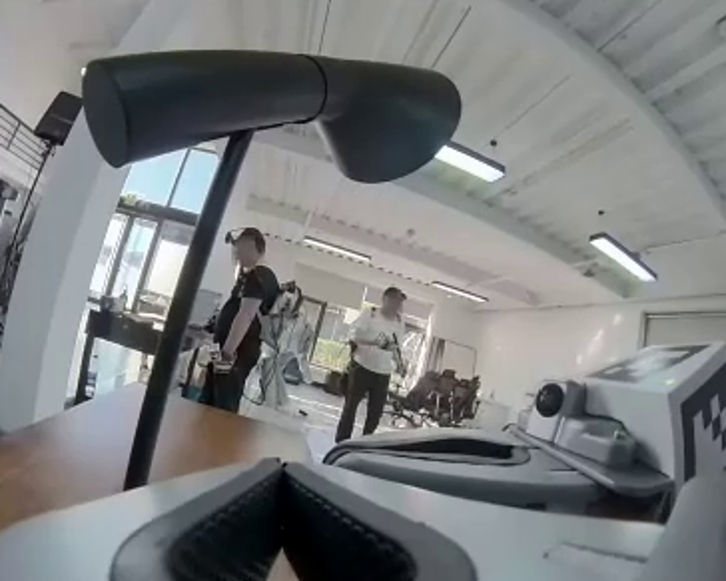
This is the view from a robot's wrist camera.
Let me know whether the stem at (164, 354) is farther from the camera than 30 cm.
no
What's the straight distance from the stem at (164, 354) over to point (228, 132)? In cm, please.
11.7 cm
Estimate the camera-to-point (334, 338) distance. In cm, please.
493.9 cm
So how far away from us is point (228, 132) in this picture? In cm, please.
13.6 cm
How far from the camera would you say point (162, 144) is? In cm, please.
10.3 cm
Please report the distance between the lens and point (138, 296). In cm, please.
539.7 cm
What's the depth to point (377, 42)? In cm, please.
168.8 cm
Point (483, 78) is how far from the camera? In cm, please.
183.0 cm
